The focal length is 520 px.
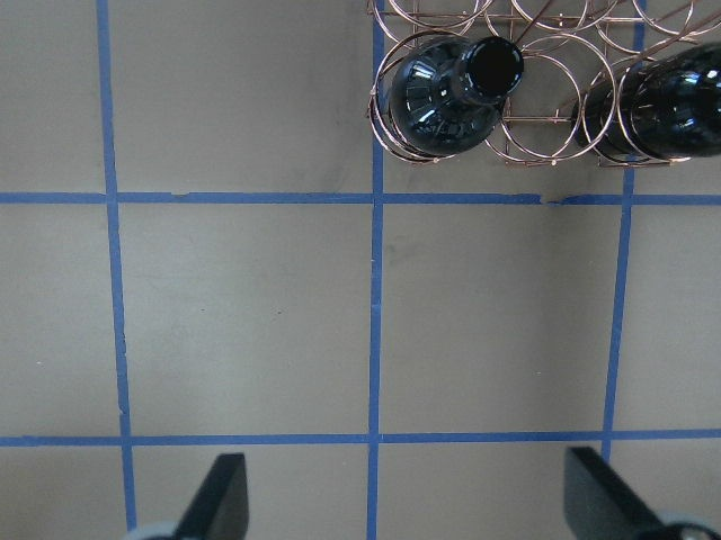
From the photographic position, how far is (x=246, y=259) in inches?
19.33

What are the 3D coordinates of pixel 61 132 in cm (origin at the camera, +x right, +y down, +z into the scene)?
(-27.5, -12.1, 46.7)

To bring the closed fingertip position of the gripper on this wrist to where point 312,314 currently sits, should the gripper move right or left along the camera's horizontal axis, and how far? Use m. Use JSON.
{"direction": "left", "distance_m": 0.063}

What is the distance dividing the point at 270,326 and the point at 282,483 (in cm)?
16.4

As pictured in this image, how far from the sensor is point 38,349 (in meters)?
0.497

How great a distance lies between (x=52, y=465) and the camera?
1.692ft

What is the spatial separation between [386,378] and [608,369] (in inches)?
8.76

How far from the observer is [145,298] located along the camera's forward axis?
1.618ft

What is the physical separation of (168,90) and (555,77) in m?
0.350

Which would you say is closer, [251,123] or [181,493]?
[251,123]

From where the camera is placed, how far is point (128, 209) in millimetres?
480

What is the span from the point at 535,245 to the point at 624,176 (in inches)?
4.15

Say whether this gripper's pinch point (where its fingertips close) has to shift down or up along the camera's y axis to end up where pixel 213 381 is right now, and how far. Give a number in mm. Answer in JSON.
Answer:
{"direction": "down", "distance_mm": 53}

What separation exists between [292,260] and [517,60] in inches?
12.25

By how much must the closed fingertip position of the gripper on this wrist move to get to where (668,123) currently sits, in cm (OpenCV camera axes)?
(18.5, -15.3, 17.7)

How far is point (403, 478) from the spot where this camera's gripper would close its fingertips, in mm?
404

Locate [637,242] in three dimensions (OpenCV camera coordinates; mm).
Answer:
(260, -23, 501)

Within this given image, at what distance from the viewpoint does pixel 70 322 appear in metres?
0.494

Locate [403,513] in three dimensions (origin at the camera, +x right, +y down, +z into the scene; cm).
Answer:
(3.8, 25.6, 53.7)

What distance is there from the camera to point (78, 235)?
482 millimetres

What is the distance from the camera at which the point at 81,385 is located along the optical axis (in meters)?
0.504

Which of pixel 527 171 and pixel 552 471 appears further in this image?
pixel 552 471

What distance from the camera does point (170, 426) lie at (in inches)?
20.22

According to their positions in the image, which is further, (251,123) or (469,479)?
(469,479)

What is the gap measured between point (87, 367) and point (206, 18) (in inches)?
13.55
